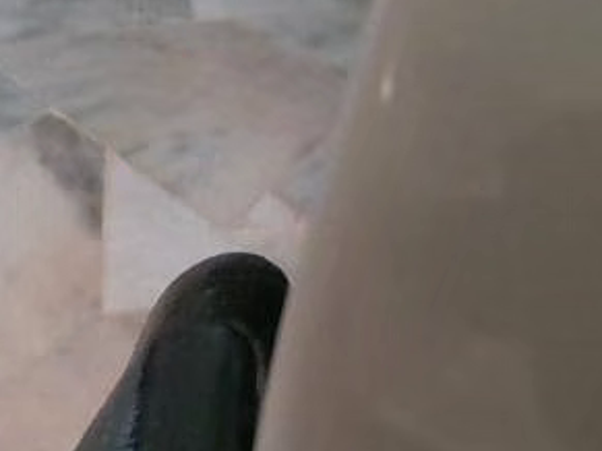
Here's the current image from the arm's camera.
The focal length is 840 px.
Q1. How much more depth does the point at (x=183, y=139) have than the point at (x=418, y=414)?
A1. 39.0 inches

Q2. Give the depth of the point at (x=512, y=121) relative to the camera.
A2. 2.1 inches

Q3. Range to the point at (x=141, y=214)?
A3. 38.1 inches

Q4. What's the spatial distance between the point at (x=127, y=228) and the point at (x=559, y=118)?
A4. 36.5 inches

